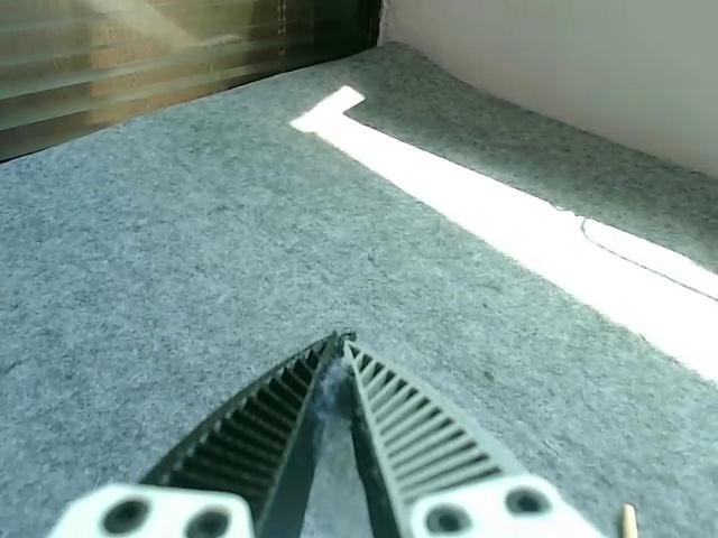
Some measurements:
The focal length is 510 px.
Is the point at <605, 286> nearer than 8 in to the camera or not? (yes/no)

No.

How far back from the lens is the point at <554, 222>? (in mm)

I'd say 334 mm.

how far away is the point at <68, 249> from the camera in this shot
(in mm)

The camera is 273 mm from the point at <68, 249>.

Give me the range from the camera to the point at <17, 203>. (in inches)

Estimated at 11.7 in.

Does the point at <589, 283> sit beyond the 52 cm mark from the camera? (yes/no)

No.

